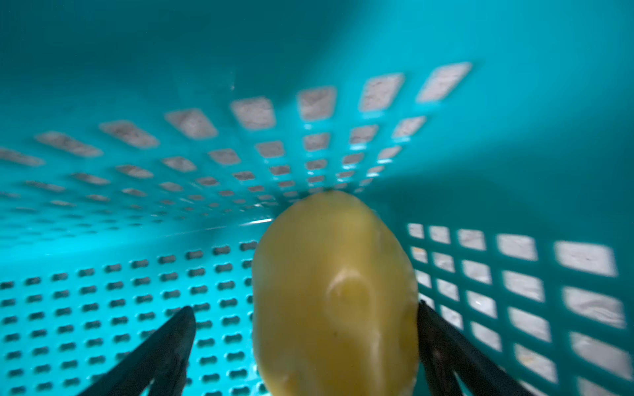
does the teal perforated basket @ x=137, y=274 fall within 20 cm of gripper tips yes
